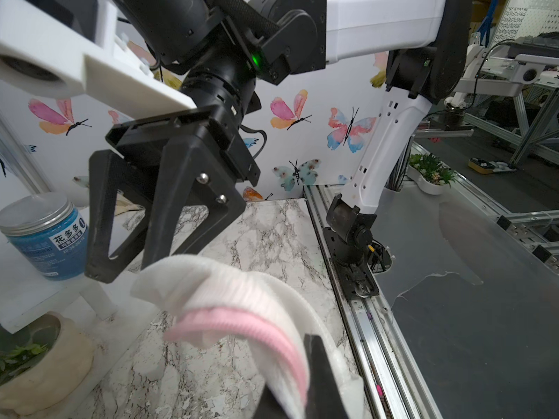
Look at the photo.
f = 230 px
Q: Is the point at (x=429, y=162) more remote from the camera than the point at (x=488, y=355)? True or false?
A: true
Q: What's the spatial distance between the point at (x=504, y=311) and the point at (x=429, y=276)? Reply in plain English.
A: The estimated distance from the point at (x=429, y=276) to the point at (x=504, y=311) is 13.8 centimetres.
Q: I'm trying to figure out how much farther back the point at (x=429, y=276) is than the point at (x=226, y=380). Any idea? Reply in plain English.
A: The point at (x=429, y=276) is farther from the camera than the point at (x=226, y=380) by 12.9 centimetres.
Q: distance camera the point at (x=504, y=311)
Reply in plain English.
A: The depth of the point at (x=504, y=311) is 42.4 centimetres.
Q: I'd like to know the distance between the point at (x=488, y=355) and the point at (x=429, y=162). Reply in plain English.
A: Measured point to point, the point at (x=488, y=355) and the point at (x=429, y=162) are 54.2 centimetres apart.
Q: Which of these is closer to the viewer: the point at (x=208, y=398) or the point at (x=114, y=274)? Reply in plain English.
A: Of the point at (x=208, y=398) and the point at (x=114, y=274), the camera is closer to the point at (x=114, y=274).
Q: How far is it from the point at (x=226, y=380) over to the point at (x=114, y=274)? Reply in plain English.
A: The real-world distance between the point at (x=226, y=380) and the point at (x=114, y=274) is approximately 29.4 centimetres.
